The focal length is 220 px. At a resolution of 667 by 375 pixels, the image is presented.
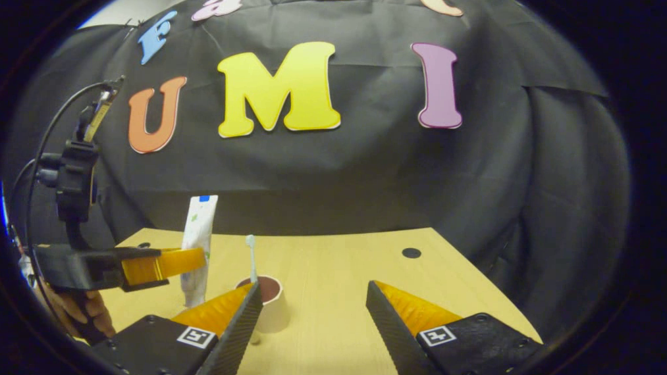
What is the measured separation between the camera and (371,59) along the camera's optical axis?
475 millimetres

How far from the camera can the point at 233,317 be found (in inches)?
3.27

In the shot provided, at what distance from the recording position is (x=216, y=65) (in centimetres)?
48.5

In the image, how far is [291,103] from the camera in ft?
1.67

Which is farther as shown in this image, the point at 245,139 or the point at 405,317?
the point at 245,139

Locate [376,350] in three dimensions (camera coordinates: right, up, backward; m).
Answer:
(0.070, -0.265, -0.212)

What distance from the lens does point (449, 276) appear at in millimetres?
374

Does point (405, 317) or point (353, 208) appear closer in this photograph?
point (405, 317)

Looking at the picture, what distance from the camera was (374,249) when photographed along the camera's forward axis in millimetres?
518

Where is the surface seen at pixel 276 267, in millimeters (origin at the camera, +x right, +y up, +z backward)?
(-128, -208, -438)

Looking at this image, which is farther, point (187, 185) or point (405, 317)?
point (187, 185)

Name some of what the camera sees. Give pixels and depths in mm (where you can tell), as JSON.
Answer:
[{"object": "wooden desktop", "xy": [326, 354], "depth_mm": 207}, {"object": "pale cup", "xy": [272, 302], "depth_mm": 227}, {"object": "toothbrush", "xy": [251, 257]}]

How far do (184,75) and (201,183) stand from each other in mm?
449

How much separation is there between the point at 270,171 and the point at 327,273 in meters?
0.33

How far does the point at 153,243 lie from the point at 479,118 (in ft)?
3.68

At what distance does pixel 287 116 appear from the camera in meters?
0.52

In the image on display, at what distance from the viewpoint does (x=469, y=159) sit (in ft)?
1.77

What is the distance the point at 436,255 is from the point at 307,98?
1.857 ft
